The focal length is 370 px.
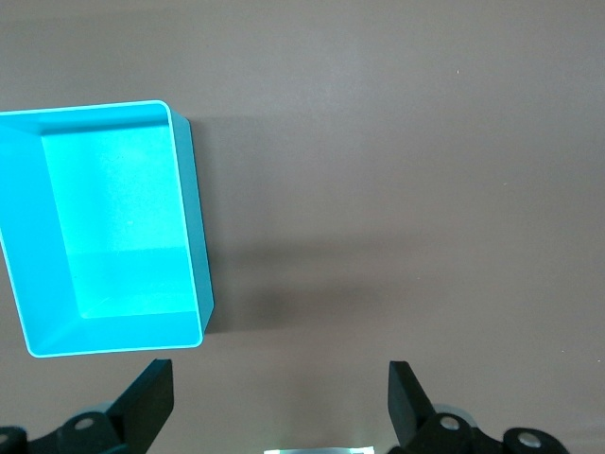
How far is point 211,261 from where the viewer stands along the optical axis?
1.875 feet

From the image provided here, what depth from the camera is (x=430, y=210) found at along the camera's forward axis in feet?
1.82

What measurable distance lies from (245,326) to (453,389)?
369 mm

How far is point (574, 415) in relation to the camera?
0.63m

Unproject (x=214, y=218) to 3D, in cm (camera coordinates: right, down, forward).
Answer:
(-13.9, -2.0, 55.7)

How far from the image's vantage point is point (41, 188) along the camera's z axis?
521 mm

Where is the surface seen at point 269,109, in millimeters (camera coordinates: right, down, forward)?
(-51, -174, 524)

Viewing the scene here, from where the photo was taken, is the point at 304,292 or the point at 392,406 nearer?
the point at 392,406

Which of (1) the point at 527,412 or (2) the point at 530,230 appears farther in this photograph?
(1) the point at 527,412

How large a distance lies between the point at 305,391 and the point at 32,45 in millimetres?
661

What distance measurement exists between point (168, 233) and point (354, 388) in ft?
1.31

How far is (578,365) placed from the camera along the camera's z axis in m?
0.61

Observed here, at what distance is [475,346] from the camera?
60.4 cm

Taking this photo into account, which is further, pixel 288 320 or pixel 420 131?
pixel 288 320

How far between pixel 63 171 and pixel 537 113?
0.70m

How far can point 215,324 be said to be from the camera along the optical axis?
1.950ft

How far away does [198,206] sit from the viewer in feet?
1.79

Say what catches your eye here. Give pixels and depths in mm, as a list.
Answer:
- turquoise bin (194, 236): 498 mm
